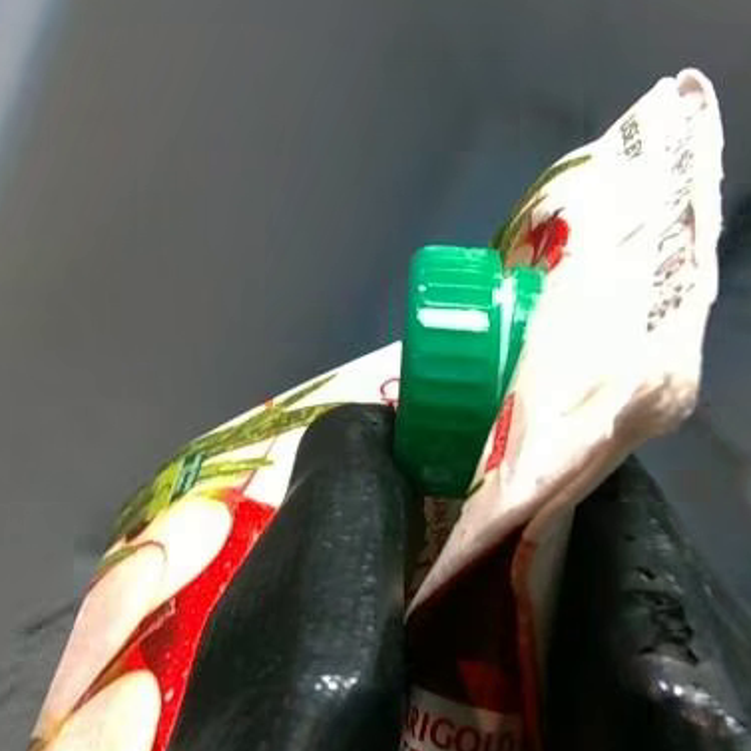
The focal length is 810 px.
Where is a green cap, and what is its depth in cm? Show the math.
Position in the image: (469, 309)
Edges: (453, 495), (478, 249)
Span in pixels = sqrt((478 - 453)^2 + (495 - 249)^2) = 247 px
Physical span ≈ 2.6 cm
Depth = focal length * physical span / span in pixels = 810 * 2.6 / 247 = 8.5 cm
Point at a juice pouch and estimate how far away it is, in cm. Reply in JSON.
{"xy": [116, 718], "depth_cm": 8.8}
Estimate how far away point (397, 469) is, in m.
0.081
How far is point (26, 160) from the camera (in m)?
0.137
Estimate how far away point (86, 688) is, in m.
0.094
